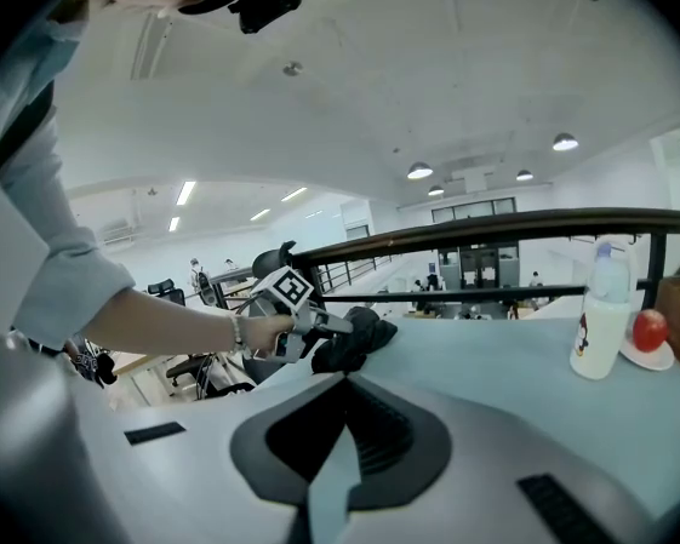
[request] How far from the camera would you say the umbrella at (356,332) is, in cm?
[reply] around 40.2 cm
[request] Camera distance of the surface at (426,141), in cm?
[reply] around 369.0 cm
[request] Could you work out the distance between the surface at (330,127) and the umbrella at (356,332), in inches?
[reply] around 153.4 in
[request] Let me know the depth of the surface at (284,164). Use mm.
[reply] around 2468 mm
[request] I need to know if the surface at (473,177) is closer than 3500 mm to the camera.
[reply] no
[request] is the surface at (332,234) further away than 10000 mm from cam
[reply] no
